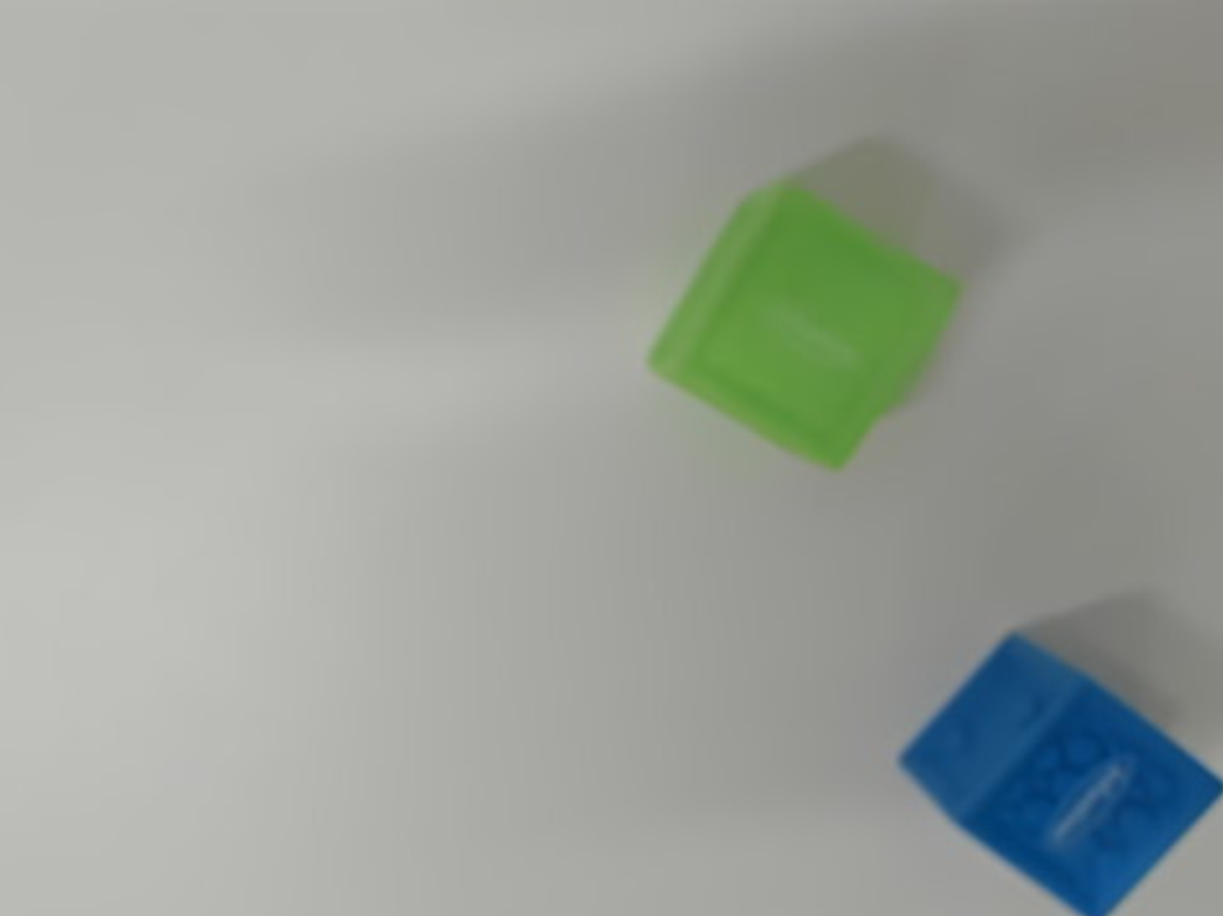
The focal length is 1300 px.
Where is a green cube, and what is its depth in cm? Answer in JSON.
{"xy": [806, 326], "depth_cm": 34.1}
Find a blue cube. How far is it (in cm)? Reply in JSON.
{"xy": [1064, 775], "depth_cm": 36.6}
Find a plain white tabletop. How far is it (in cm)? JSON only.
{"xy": [194, 566], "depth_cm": 40.9}
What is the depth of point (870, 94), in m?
0.374
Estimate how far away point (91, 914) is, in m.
0.435
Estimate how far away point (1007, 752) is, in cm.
37.1
